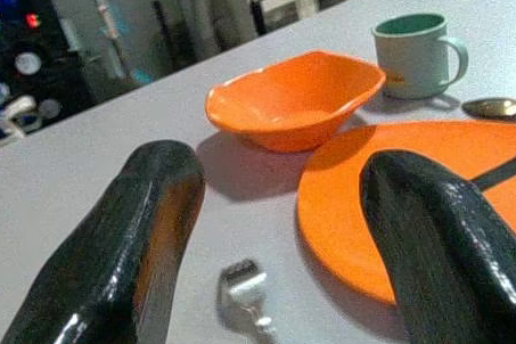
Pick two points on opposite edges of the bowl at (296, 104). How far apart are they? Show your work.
Actual size ≈ 17.3 cm
Endpoints: (222, 129), (384, 75)
Apparent size = √((384 − 222)² + (129 − 75)²) = 171 px
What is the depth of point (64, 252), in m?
0.066
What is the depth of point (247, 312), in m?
0.310
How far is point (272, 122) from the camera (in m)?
0.549
